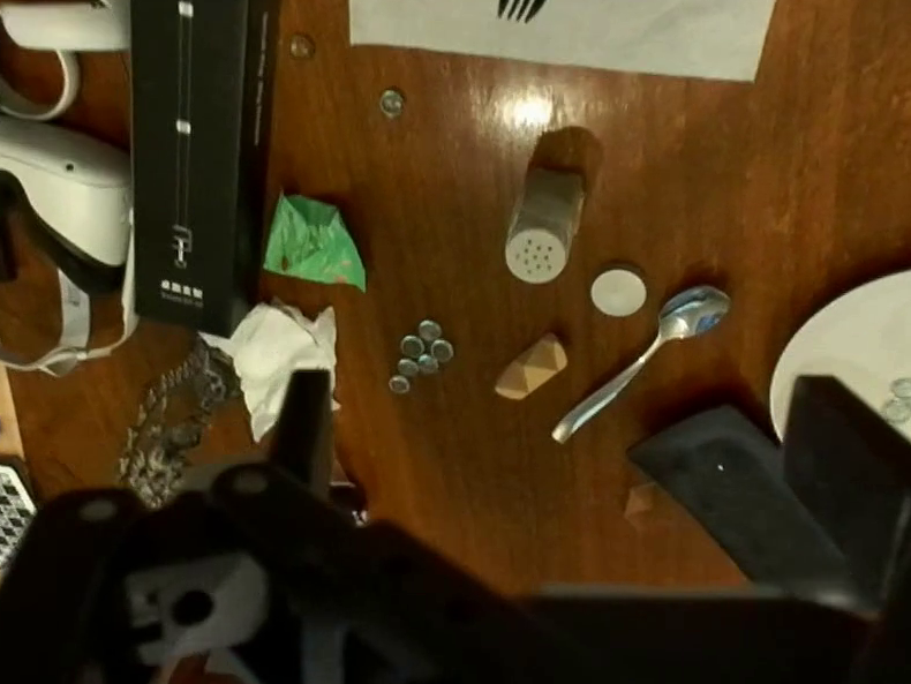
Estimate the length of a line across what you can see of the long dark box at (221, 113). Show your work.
Actual span ≈ 9.7 cm
Opposite edges: (133, 113), (269, 113)
Span in pixels = 269 - 133 = 136 px
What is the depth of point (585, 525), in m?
0.81
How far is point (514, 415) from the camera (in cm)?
75.8
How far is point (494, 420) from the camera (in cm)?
76.7
